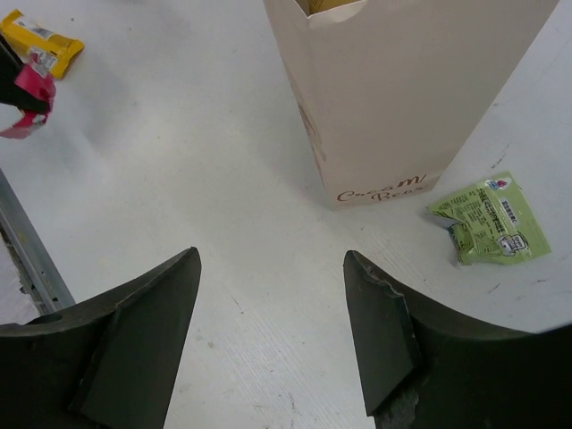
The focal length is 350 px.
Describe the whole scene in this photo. A pale tabletop is seen from above, with two dark gripper fingers reaching in from the bottom edge. A tan cardboard box with handwriting near its base stands toward the top, with a green packet lying to its right. In the upper left there is a yellow packet, with a dark object that has something pink on it at the left edge.
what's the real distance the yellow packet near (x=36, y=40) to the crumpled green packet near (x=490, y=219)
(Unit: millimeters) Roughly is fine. 644
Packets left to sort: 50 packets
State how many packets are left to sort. There are 50 packets left to sort.
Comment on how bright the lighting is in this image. The scene is evenly lit and bright enough to see the objects clearly.
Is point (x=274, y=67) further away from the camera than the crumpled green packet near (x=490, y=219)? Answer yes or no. Yes
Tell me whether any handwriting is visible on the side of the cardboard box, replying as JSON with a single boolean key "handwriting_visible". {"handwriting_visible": true}
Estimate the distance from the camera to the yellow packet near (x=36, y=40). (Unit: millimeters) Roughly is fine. 502
